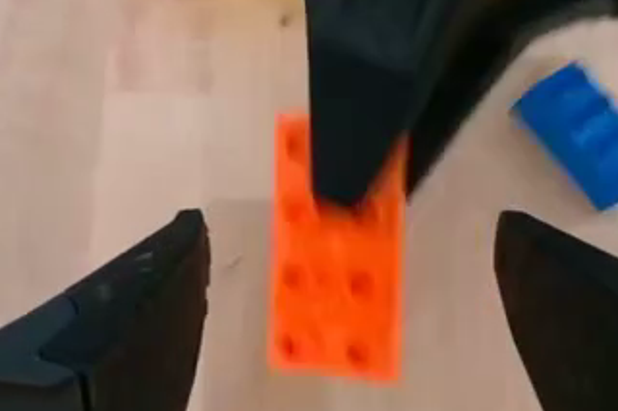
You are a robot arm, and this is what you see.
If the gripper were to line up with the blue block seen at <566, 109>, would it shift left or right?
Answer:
right
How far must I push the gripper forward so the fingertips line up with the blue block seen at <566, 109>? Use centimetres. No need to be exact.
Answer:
18 cm
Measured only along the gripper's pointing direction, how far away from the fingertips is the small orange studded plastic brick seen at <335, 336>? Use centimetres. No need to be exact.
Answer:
1 cm
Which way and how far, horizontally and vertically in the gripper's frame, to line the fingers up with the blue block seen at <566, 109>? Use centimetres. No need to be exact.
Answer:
right: 11 cm, down: 3 cm
